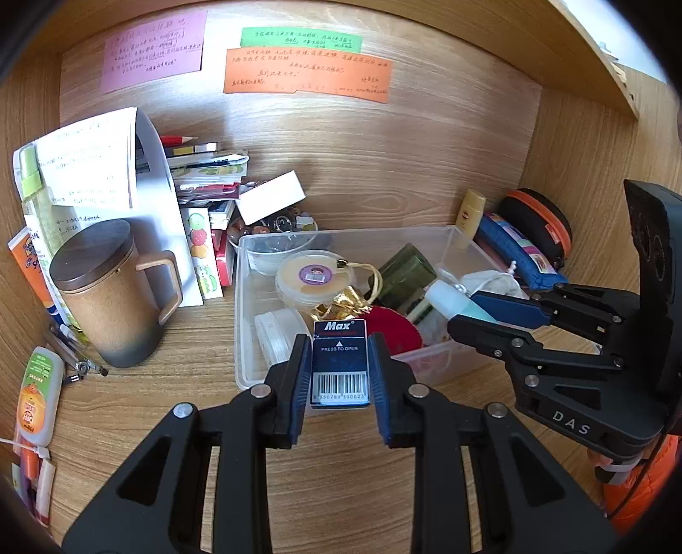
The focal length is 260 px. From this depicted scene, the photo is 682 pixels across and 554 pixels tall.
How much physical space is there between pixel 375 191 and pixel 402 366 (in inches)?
12.50

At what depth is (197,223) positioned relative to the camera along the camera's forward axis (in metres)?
0.216

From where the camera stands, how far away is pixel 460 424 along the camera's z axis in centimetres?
6.5

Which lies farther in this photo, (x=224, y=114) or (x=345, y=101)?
(x=345, y=101)

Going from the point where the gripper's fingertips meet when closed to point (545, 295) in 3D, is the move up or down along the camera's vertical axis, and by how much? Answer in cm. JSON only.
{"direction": "up", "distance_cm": 2.1}

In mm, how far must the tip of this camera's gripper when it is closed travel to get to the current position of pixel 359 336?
12

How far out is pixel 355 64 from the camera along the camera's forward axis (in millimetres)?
246

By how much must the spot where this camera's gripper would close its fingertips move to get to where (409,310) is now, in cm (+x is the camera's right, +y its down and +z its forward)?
(5.9, -0.5, 8.7)

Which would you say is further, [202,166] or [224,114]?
[224,114]

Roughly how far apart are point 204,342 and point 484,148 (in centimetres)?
48.9

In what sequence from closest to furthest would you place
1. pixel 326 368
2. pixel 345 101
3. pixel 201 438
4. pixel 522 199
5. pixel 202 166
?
pixel 201 438, pixel 326 368, pixel 202 166, pixel 345 101, pixel 522 199

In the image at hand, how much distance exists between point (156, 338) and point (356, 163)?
12.61 inches

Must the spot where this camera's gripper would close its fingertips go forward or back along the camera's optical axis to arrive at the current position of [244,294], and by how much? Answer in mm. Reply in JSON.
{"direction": "forward", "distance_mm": 55}

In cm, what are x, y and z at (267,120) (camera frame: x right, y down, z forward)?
(-8.9, -18.7, 27.0)

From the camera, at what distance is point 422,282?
21.5 cm

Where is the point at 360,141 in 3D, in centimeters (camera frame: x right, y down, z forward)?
(2.6, -17.8, 31.7)

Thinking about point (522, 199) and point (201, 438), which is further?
point (522, 199)

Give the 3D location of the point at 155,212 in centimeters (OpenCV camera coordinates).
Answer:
(-16.0, -5.4, 18.1)

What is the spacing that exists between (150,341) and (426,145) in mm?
422

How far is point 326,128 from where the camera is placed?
0.295 meters

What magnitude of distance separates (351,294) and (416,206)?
277mm

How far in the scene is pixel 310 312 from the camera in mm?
188

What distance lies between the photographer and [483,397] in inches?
8.03

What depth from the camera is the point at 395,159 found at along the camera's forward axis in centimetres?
34.5

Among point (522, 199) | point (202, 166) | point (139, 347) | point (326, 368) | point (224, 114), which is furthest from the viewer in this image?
point (522, 199)

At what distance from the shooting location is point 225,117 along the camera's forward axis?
0.821 ft

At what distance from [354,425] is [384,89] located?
1.231ft
